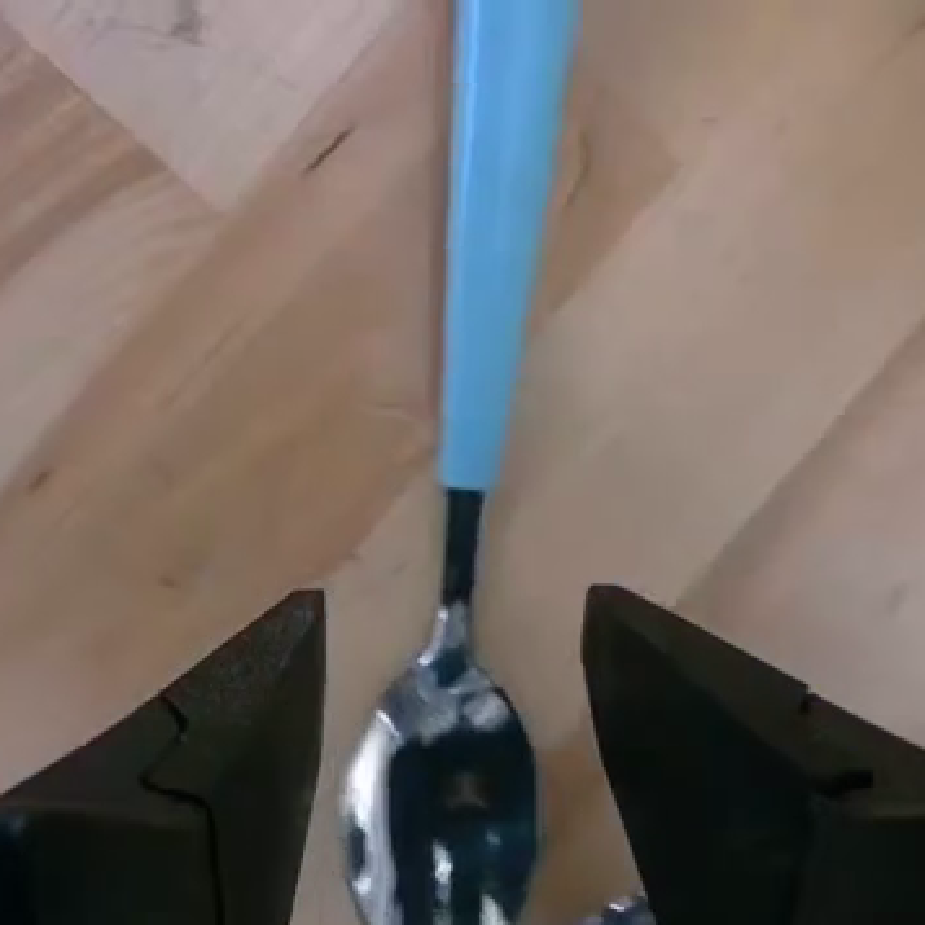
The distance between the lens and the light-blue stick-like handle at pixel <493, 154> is 106 mm.
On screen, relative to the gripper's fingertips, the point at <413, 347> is higher.
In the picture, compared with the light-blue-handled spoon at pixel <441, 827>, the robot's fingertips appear higher.
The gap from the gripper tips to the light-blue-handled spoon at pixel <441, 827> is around 31 mm.
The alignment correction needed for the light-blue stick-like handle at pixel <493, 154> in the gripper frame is 4 mm to the right and 57 mm up.
